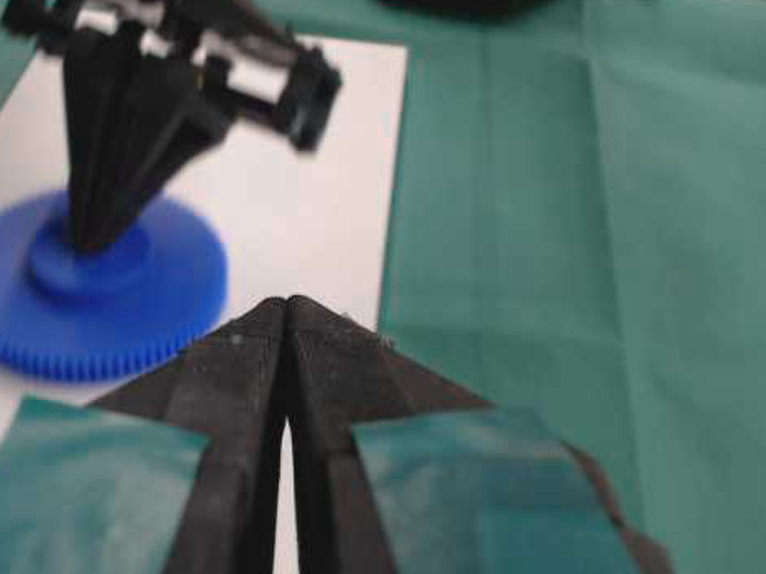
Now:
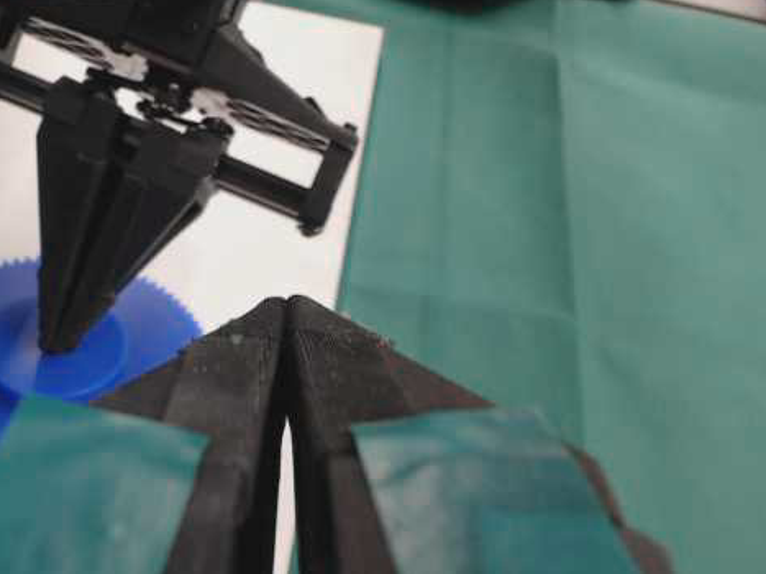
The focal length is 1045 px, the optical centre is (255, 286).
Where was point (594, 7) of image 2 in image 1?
[624, 2]
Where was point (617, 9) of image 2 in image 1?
[648, 2]
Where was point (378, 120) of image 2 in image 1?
[407, 146]
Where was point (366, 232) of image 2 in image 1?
[403, 265]
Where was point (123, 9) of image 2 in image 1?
moved
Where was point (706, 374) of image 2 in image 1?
[762, 389]
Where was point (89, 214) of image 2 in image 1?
moved
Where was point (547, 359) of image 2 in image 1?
[596, 387]
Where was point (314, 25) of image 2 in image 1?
[337, 50]
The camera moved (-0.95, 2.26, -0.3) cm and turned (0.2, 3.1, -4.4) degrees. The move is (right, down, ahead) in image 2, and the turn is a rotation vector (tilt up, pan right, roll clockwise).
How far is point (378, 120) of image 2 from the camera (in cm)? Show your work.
Match in image 1: (407, 146)
Lens distortion: small
With the camera's turn undone = (407, 146) rotated by (-0.2, -3.1, 4.4) degrees = (360, 160)
Shift in y = 160 - 120 = 40 px
Pixels from centre = 160 - 286 = -126 px
Depth = (focal length * move down - pixels from centre * move ahead) / shift = (1045 * 2.26 - (-126) * (-0.3)) / 40 = (2361.7 - 37.8) / 40 = 2323.9 / 40 = 58.1 cm
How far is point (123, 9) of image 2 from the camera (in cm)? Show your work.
Match in image 1: it moved, so can't triangulate
Estimated depth: about 32.2 cm
